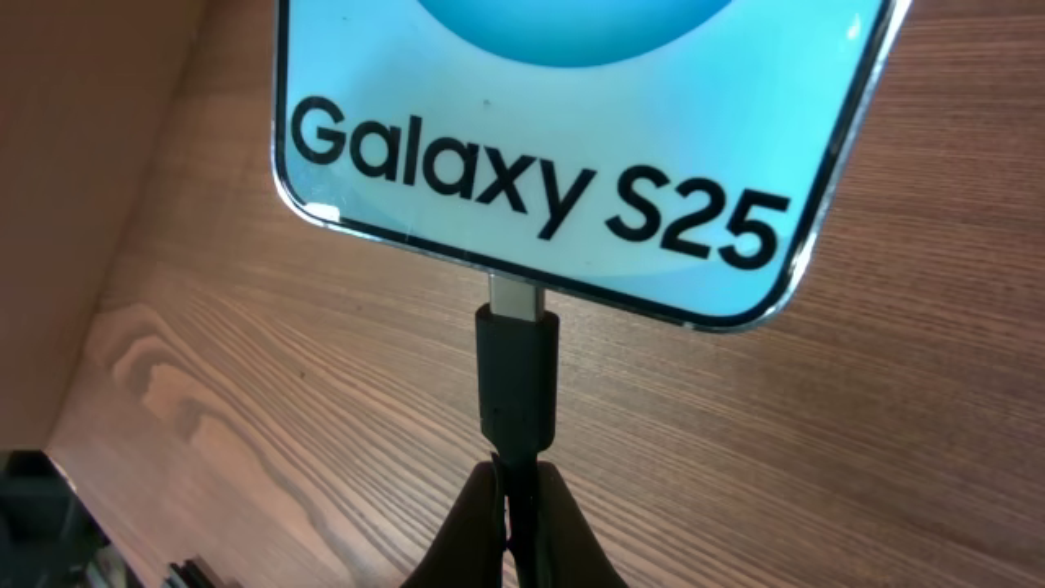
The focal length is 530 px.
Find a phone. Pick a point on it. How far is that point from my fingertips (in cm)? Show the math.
Where the fingertips would meet: at (516, 487), depth ≈ 9.5 cm
Phone: at (590, 146), depth ≈ 6.1 cm
Ahead = object depth − fingertip depth = 6.1 − 9.5 = -3.4 cm
Right of the fingertips ≈ 0.9 cm
Down from the fingertips ≈ -5.2 cm
Total distance = √(ahead² + right² + down²) = √((-3.4)² + 0.9² + (-5.2)²) = 6.3 cm
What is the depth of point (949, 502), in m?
0.218
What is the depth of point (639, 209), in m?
0.061
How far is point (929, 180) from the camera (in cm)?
24.6
